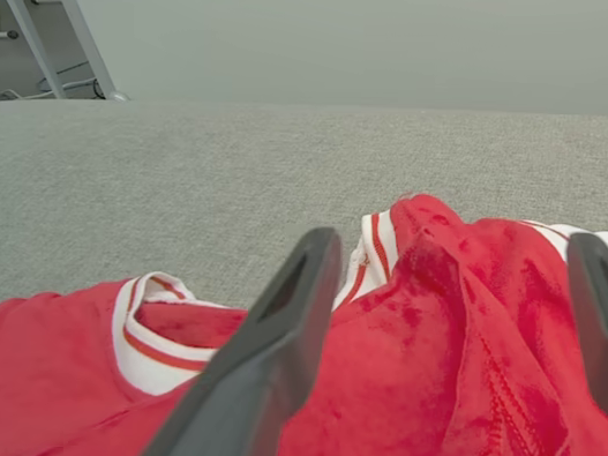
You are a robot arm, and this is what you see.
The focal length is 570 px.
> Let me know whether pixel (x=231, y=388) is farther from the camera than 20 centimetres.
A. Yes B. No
B.
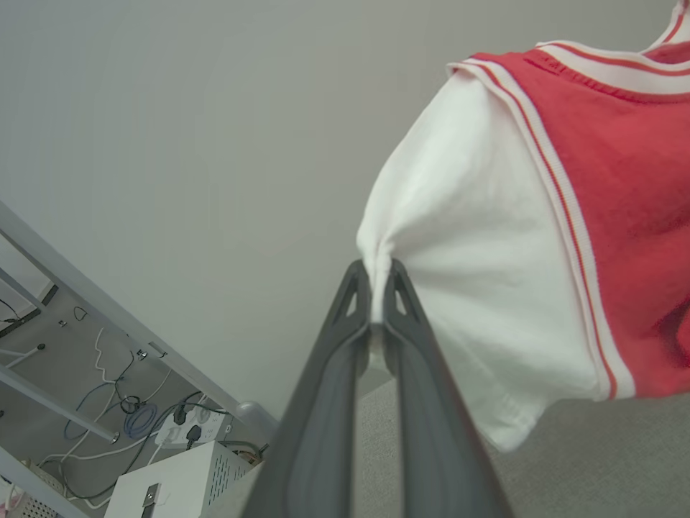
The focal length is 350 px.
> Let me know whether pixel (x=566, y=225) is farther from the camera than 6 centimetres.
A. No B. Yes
B.
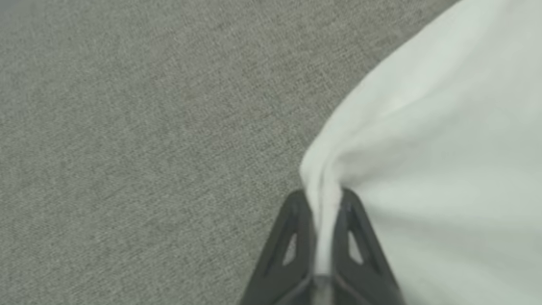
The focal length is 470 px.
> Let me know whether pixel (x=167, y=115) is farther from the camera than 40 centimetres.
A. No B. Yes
A.
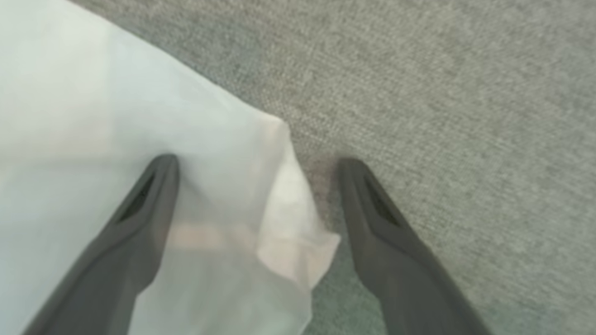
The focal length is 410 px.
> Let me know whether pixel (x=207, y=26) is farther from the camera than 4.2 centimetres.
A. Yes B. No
A.
